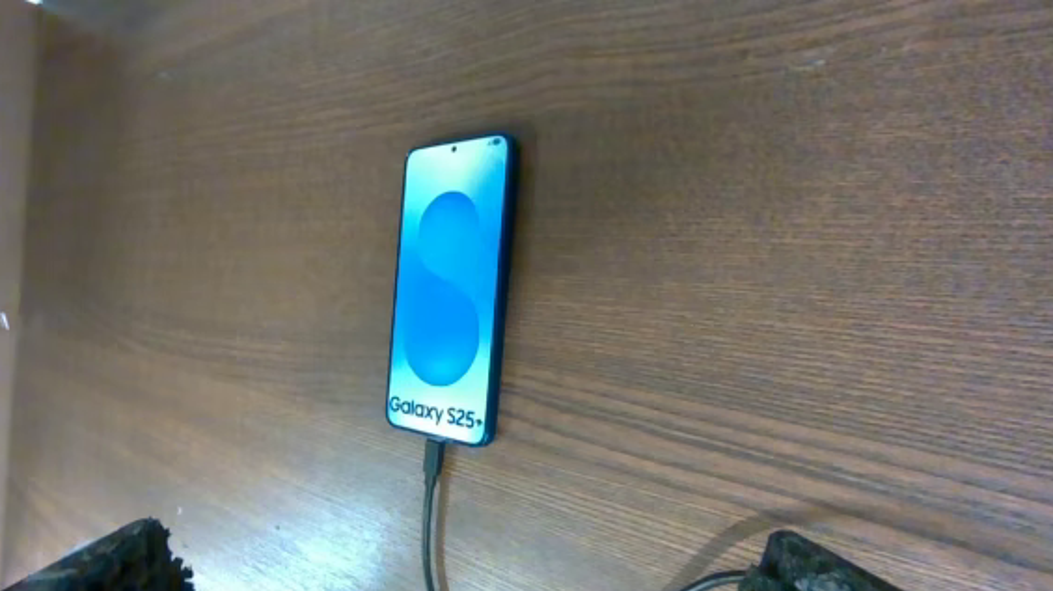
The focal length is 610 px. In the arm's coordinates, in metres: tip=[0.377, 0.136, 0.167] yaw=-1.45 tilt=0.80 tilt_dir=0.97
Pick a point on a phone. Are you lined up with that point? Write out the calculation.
Phone: pixel (461, 174)
Where the gripper would land if lowered vertically: (751, 450)
Offset right in the picture: about -0.136 m
Offset up in the picture: about 0.132 m
Picture right, in the arm's axes = (cos(yaw), sin(yaw)) = (cos(-1.45), sin(-1.45)) = (0.121, -0.993)
Picture up, in the arm's axes = (-sin(yaw), cos(yaw)) = (0.993, 0.121)
Move = offset right * picture right + offset up * picture up = -0.136 * (0.121, -0.993) + 0.132 * (0.993, 0.121) = (0.115, 0.151) m
New position = tip + move = (0.377, 0.136) + (0.115, 0.151) = (0.492, 0.287) m
Length of the move = sqrt(0.115^2 + 0.151^2) = 0.190 m
Lined up (within 0.02 m)? 0.190 >= 0.02, so no
